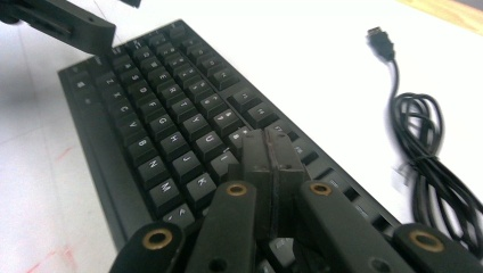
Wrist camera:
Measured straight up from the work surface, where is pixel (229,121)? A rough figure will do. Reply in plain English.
Its height is 2 cm.
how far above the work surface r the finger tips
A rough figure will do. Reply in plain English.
I'd estimate 6 cm.
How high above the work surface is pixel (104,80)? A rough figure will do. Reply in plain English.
It's 2 cm up.
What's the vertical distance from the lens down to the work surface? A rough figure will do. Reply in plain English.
The camera is at 15 cm.
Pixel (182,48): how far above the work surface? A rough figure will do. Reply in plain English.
It's 2 cm up.
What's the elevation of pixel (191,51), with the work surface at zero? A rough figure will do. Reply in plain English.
Its height is 2 cm.
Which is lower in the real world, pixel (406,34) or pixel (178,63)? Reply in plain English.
It's pixel (406,34).
